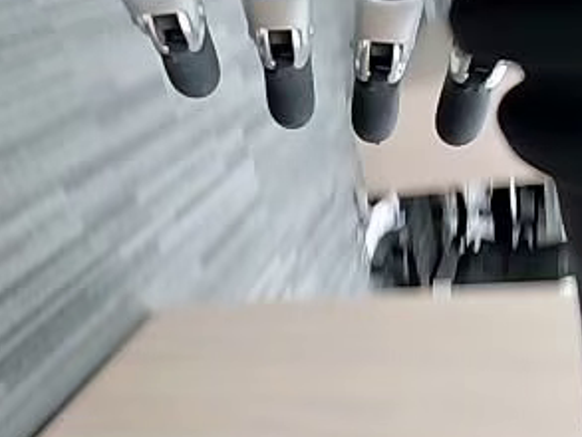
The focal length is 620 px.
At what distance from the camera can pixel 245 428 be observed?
757mm

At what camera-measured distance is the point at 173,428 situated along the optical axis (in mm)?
800

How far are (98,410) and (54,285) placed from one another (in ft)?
0.662

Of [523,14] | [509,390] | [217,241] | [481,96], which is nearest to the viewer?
[523,14]

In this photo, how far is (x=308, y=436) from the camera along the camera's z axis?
711 millimetres

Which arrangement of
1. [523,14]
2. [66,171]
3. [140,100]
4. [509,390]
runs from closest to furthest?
[523,14] < [509,390] < [66,171] < [140,100]

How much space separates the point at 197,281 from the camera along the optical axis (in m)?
1.268

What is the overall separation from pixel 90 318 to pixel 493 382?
0.642 m

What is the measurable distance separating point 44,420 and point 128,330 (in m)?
0.216

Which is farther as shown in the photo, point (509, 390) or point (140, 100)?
point (140, 100)

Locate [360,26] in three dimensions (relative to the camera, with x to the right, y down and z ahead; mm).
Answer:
(18, -47, 160)

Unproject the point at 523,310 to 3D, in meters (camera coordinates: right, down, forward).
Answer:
(0.312, 0.124, 0.806)

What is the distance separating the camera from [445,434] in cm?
64.6

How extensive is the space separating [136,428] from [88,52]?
2.019 feet

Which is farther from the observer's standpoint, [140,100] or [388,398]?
[140,100]

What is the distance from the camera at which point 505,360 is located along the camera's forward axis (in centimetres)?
72.8

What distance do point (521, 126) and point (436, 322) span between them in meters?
0.811

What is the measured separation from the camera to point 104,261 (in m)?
1.049

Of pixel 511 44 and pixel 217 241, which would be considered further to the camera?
pixel 217 241

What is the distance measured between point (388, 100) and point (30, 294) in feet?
2.794

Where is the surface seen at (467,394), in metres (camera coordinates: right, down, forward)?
(0.207, 0.206, 0.695)

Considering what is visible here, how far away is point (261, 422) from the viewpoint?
760 millimetres

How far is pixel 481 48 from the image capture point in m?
0.064
